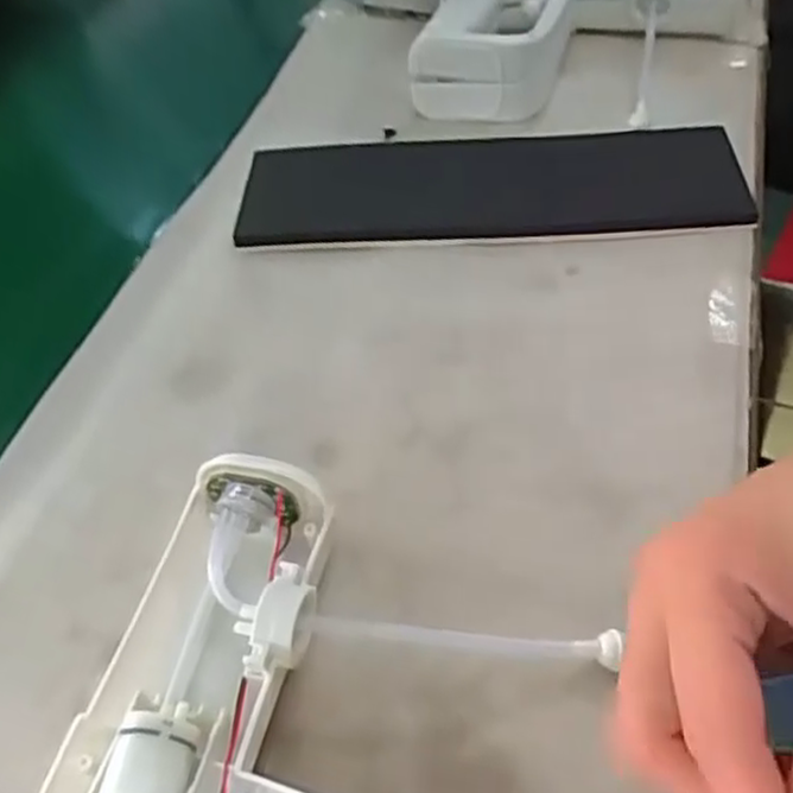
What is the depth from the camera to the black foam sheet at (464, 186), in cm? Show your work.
Edges: (241, 200), (743, 176)
Physical size across the view ≈ 30.1 cm
Apparent size = √((743 - 241)² + (200 - 176)²) = 503 px
Focal length ≈ 830 px
Distance = focal length · physical size / apparent size = 830 · 30.1 / 503 = 49.7 cm
